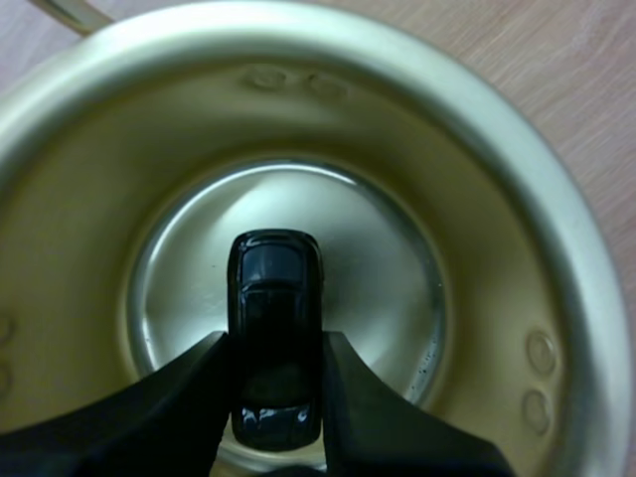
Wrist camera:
[request] how far is the small black toy car seen at (274, 287) from the spot at (77, 32) in real life
(Unit: cm) No need to be exact. Write numbers in words.
[reply] fourteen centimetres
[request] how far is the spot at (272, 182) from the open gold pot seen at (503, 214) in real life
(Unit: cm) No need to be exact. Write numbers in words.
[reply] nine centimetres
[request] how far is the spot at (154, 405) from the spot at (111, 285) in real life
(Unit: cm) No need to be exact. Write numbers in words.
[reply] nine centimetres
[request] how far is the spot at (121, 340) from the spot at (467, 151) in real life
(Unit: cm) No need to be exact. Write numbers in words.
[reply] fourteen centimetres
[request] Would you say the small black toy car seen at (274, 287) sits under 6 centimetres away from the camera? Answer yes or no.
[reply] no
